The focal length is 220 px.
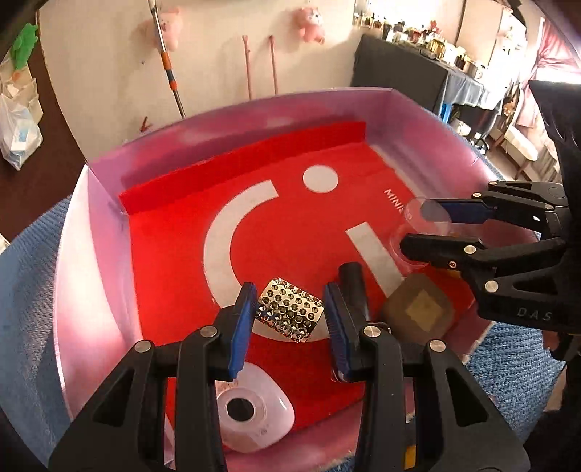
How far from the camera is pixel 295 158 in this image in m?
0.209

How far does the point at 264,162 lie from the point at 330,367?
6.89 inches

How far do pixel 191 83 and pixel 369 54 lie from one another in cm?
108.1

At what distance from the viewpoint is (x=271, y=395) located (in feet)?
0.295

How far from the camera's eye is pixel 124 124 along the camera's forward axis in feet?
2.906

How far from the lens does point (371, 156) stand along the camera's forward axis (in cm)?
21.7

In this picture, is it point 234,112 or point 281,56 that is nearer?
point 234,112

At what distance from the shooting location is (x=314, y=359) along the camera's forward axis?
121 mm

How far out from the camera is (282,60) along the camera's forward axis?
0.997m

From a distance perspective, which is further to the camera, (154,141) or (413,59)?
(413,59)

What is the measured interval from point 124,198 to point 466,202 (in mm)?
271

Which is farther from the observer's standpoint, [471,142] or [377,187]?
[471,142]

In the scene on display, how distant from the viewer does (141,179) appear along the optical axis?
16.0cm

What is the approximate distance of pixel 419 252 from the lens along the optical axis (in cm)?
12.1

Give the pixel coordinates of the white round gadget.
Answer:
(251, 414)

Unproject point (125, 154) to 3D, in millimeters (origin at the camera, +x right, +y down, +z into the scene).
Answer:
(-132, -62, 138)

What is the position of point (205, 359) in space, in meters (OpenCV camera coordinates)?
(-0.027, 0.041, 0.061)

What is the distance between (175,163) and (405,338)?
21.4 centimetres
